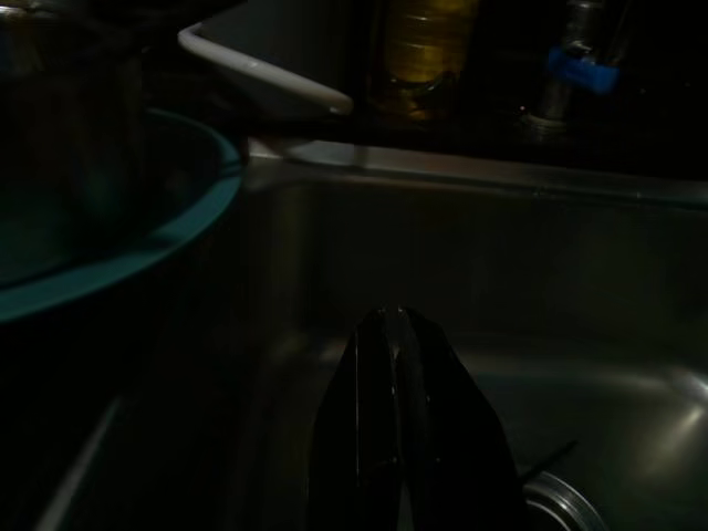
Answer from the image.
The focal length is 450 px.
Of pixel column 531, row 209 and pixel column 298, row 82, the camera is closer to pixel column 298, row 82.
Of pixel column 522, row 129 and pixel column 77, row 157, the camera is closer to pixel column 77, row 157.
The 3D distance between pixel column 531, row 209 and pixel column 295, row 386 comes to 9.8 in.
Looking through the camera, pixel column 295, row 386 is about 15.7 in away.
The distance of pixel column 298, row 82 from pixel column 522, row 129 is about 8.1 in.
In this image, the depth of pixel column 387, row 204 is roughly 13.8 in.
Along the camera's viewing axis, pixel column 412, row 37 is 14.5 in out.
